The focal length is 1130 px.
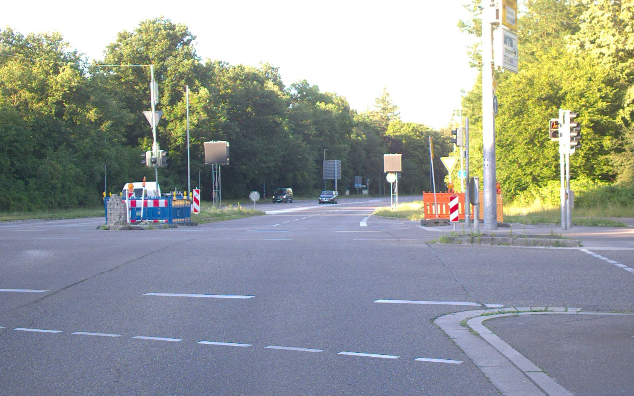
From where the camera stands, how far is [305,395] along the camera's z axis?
7859mm

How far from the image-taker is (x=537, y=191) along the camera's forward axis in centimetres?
5883

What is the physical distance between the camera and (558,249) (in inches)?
847

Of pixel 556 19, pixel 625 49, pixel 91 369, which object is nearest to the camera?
pixel 91 369

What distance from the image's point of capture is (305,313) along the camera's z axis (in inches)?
490

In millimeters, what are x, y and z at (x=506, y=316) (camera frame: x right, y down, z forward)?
(2068, 1315, 12191)

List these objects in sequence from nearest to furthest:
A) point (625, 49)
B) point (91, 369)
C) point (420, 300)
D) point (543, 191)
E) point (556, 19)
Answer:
point (91, 369)
point (420, 300)
point (543, 191)
point (625, 49)
point (556, 19)

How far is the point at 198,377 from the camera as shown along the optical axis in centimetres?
859

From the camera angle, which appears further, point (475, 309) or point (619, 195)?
point (619, 195)

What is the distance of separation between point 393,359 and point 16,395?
304 centimetres

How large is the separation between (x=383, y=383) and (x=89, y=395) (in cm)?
214

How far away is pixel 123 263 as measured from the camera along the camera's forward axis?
1993cm

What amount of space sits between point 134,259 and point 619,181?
45.9 metres

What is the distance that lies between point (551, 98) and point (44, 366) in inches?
2181

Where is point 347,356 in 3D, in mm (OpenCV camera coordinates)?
(272, 1340, 9394)

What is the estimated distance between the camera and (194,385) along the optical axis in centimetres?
820

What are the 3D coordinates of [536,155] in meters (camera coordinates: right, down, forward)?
(11.73, -2.00, 59.79)

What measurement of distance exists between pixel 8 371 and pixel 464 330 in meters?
4.49

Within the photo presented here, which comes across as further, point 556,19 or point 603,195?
point 556,19

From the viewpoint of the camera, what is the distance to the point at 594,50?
220 ft

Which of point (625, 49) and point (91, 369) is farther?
point (625, 49)

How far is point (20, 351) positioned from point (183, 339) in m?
1.50

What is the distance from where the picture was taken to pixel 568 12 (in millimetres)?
75959
